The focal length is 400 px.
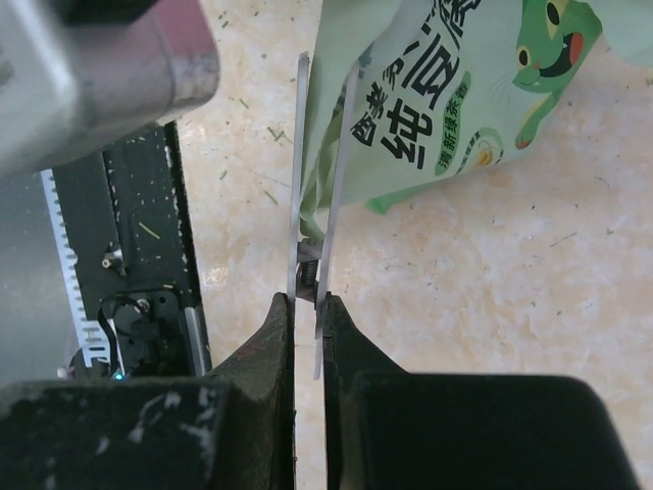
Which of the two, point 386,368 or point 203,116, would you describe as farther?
point 203,116

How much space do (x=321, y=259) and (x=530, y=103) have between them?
0.549 feet

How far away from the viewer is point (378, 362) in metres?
0.08

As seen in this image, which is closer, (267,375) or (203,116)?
(267,375)

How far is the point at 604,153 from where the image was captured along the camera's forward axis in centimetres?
32.4

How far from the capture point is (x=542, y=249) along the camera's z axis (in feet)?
1.13

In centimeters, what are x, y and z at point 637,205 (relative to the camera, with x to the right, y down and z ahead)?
(26.0, -3.6, 33.0)

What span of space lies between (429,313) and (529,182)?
143 mm

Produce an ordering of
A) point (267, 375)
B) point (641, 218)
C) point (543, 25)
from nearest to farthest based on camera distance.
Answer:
point (267, 375), point (543, 25), point (641, 218)

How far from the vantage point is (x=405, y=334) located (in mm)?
373

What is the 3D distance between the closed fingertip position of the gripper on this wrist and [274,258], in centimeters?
22.6

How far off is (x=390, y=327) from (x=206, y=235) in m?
0.19

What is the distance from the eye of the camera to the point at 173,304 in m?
0.38

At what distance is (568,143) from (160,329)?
403 millimetres

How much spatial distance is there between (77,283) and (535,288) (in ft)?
1.42

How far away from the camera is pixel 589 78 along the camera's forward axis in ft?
1.03

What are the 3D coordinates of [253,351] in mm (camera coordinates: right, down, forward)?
(-17, 24, 91)

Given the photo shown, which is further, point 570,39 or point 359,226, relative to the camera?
point 359,226

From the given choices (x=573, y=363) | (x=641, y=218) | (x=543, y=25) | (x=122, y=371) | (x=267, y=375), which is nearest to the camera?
(x=267, y=375)

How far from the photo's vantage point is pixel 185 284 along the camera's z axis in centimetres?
38.2

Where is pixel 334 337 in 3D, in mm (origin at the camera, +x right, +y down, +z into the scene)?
(2, 22, 100)

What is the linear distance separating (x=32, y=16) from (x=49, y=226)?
1.393 feet

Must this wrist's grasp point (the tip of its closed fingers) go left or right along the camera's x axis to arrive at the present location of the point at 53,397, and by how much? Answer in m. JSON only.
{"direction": "left", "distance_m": 0.019}

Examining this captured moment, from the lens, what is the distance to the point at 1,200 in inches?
15.05

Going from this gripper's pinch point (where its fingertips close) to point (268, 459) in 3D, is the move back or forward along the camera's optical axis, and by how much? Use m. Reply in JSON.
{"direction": "back", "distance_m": 0.099}

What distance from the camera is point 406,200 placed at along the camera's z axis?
348 mm

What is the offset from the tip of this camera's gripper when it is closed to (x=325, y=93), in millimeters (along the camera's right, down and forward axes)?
(4, -71, -17)
